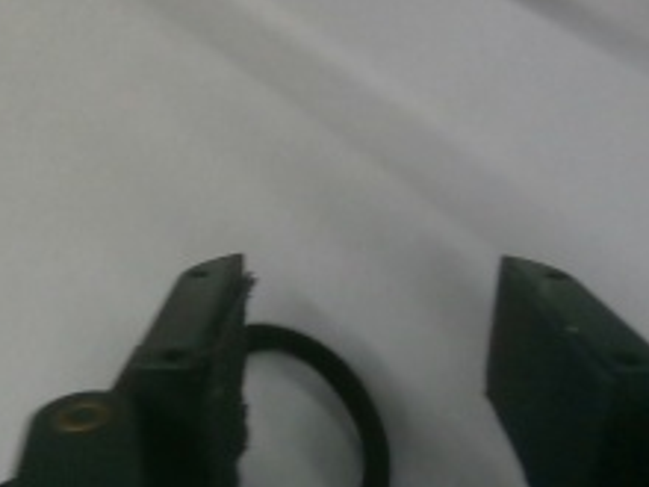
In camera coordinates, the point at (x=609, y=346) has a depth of 8 cm.
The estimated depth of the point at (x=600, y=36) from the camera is 18 cm.
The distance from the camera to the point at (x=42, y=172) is 16 cm.
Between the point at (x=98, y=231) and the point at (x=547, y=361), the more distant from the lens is the point at (x=98, y=231).
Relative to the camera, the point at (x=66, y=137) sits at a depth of 16 cm.
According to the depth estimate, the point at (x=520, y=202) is 16 cm from the camera.
